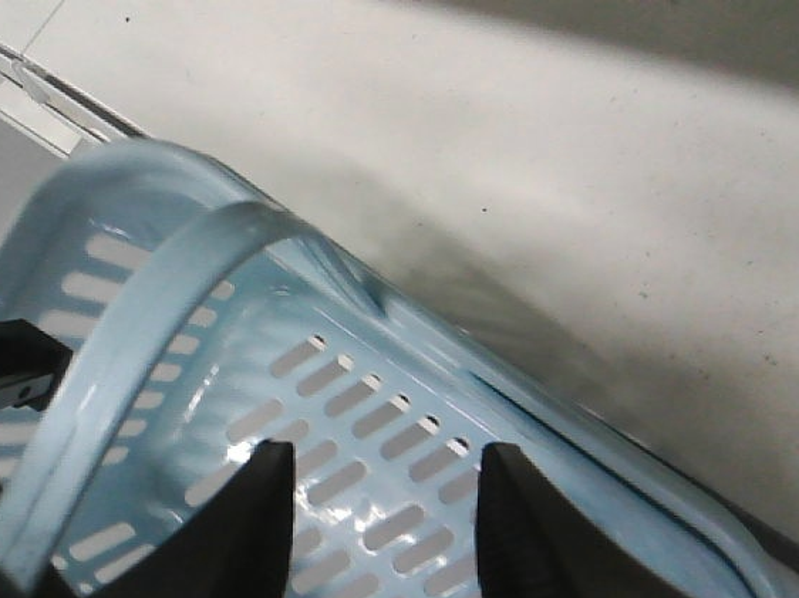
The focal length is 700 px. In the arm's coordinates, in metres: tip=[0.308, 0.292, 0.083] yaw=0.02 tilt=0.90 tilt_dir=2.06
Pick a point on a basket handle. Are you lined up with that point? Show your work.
Basket handle: pixel (24, 526)
Going straight down, the gripper lands at: (582, 554)
Offset right in the image: about -0.041 m
Offset up in the image: about -0.007 m (measured in the arm's xy plane; from this camera angle, the point appears above the landing spot)
Image right, in the arm's axes = (cos(yaw), sin(yaw)) = (cos(0.02), sin(0.02)) = (1.000, 0.020)
Image up, in the arm's axes = (-sin(yaw), cos(yaw)) = (-0.020, 1.000)
Move = offset right * image right + offset up * image up = -0.041 * (1.000, 0.020) + (-0.007) * (-0.020, 1.000) = (-0.041, -0.008) m
Goal = tip + move = (0.308, 0.292) + (-0.041, -0.008) = (0.267, 0.284) m
Length of the move = sqrt((-0.041)^2 + (-0.008)^2) = 0.042 m
Lined up (within 0.02 m)? 0.042 >= 0.02, so no
